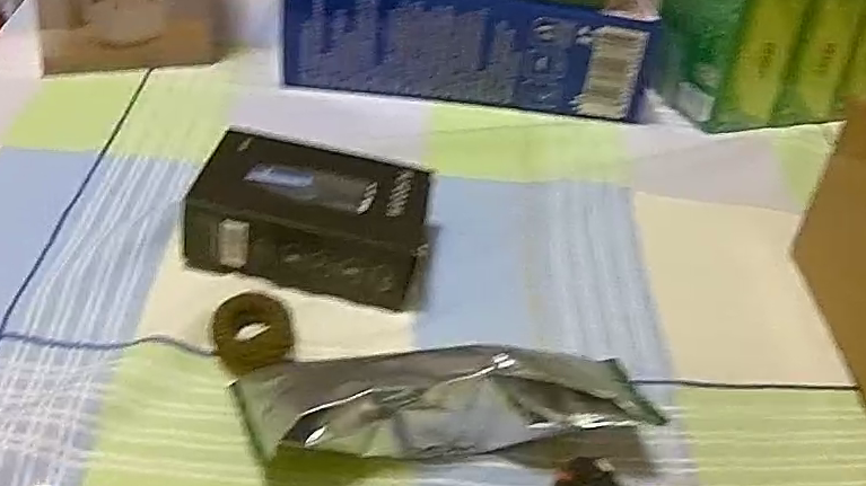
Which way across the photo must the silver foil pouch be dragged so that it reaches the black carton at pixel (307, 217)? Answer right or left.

left

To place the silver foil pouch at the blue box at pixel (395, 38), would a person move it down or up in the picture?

up

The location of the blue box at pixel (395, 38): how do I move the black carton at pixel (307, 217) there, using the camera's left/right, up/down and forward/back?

5.4 centimeters right, 14.4 centimeters up and 15.3 centimeters forward

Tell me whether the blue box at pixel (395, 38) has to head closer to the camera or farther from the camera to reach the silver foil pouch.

closer

